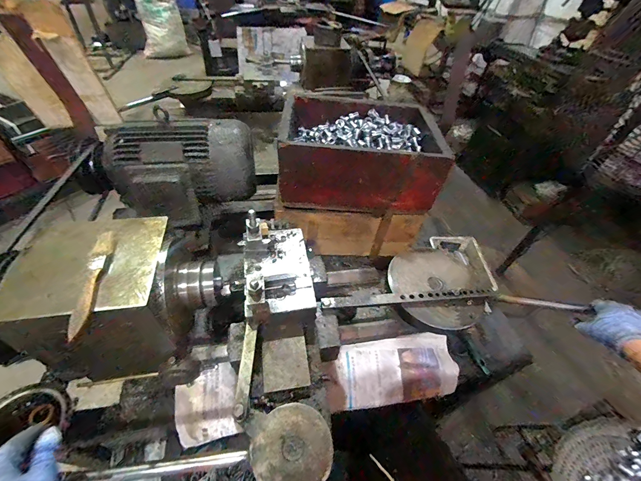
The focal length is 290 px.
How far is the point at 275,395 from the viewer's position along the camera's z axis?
426 mm

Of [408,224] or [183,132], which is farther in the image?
[408,224]

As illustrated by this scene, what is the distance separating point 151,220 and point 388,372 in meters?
0.51

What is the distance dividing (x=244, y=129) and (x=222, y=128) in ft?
0.16

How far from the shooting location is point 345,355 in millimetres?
585

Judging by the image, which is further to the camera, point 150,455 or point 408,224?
point 408,224

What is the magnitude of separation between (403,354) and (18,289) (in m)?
0.63

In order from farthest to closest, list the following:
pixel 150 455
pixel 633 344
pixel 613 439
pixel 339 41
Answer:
pixel 339 41 → pixel 613 439 → pixel 150 455 → pixel 633 344

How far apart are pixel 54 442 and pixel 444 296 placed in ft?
1.94

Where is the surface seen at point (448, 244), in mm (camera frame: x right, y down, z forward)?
(357, 13, 821)

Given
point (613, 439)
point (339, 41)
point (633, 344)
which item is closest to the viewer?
point (633, 344)

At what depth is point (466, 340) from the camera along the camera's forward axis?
64.9cm

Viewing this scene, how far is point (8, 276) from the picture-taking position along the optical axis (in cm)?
37.6

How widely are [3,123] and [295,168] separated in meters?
1.89

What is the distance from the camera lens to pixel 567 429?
2.041 ft

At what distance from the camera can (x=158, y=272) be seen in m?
0.39

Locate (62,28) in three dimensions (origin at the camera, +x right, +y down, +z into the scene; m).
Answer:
(-0.546, -0.447, 0.619)

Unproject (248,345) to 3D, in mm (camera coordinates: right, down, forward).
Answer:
(-108, 158, 443)

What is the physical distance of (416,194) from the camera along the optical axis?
644 millimetres

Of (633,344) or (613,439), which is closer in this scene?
(633,344)

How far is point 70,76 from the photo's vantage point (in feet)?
2.27

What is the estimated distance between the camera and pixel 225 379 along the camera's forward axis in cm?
54.2

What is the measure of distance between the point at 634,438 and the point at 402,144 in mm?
773
